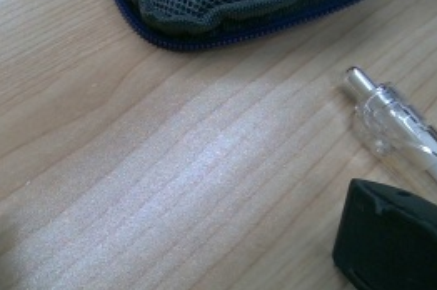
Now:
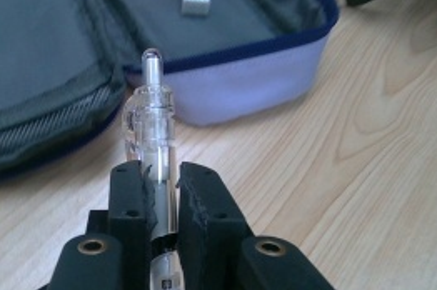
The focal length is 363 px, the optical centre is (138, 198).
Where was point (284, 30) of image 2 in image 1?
out of view
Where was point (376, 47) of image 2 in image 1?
out of view
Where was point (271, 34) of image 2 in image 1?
out of view
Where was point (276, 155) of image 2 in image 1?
out of view
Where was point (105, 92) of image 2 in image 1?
out of view
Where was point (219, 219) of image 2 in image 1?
on the gripper
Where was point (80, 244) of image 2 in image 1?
on the gripper
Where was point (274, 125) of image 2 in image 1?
out of view
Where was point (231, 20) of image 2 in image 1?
out of view
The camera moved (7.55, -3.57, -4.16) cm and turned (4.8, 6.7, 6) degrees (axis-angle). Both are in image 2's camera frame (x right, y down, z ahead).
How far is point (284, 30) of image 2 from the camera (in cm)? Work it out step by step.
In image 1: out of view, so can't triangulate
Depth ≈ 23.1 cm
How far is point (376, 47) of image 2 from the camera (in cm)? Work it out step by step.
In image 1: out of view, so can't triangulate
Depth ≈ 24.9 cm
